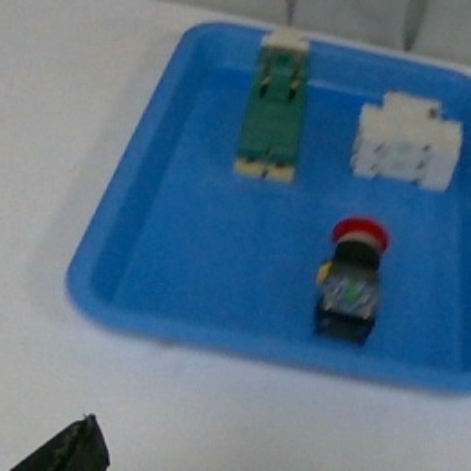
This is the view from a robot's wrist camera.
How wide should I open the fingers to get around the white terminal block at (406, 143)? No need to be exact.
3 in

